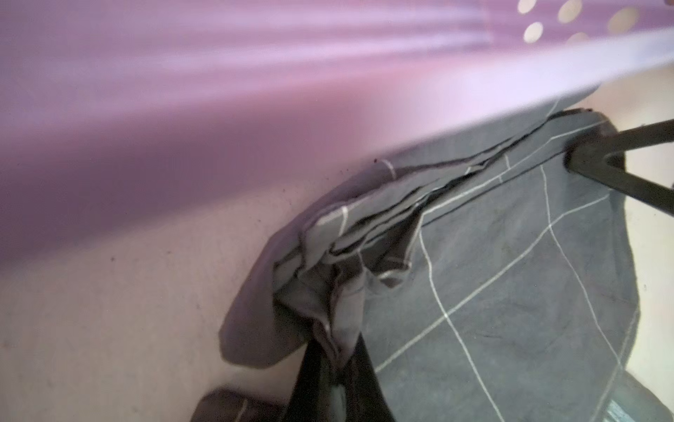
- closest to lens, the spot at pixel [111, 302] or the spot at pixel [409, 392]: The spot at pixel [111, 302]
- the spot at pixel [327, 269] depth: 4 inches
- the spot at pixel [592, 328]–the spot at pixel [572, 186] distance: 3 inches
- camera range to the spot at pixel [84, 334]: 3 inches
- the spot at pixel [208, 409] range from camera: 3 inches
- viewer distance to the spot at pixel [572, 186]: 5 inches
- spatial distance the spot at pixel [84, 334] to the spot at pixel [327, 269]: 3 inches
